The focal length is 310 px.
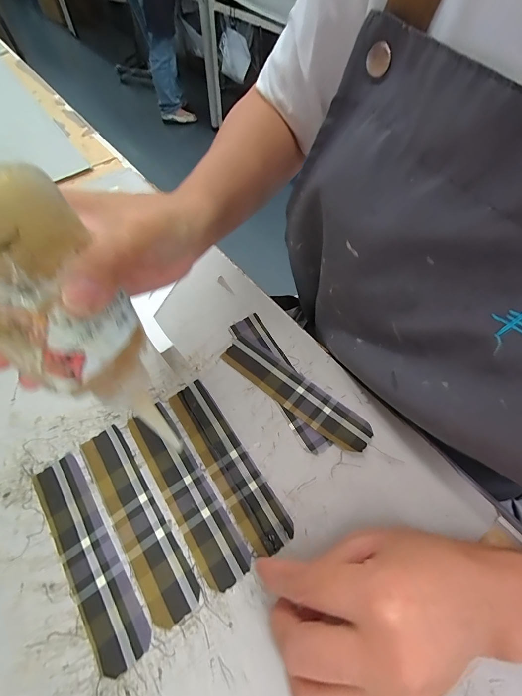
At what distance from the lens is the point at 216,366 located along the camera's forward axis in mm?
288

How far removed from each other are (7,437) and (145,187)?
355 mm

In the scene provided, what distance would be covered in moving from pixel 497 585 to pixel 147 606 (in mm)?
202

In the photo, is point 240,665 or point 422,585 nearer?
point 422,585

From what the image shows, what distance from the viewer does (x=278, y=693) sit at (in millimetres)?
177

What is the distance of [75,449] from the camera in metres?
0.252

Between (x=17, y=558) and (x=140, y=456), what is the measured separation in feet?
0.319

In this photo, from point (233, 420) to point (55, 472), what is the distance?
0.468 feet

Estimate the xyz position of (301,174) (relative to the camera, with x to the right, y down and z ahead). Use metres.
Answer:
(0.031, -0.134, 0.243)

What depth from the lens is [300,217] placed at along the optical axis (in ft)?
0.818

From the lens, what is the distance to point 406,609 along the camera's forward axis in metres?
0.141

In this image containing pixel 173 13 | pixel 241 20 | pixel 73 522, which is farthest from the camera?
pixel 173 13

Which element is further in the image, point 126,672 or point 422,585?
point 126,672

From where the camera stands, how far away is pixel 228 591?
0.205 meters

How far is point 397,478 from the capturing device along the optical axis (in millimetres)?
236

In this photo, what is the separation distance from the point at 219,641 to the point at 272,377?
0.589ft

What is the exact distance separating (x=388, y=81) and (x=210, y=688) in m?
0.361

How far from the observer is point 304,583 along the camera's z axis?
0.538ft

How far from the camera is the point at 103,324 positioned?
14.6 centimetres

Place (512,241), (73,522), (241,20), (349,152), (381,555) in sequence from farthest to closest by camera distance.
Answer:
(241,20)
(73,522)
(349,152)
(381,555)
(512,241)

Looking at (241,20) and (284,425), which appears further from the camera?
(241,20)

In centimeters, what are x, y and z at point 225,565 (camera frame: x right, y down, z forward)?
(-2.4, 14.7, 21.2)

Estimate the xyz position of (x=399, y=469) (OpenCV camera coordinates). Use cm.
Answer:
(10.5, 9.2, 23.9)
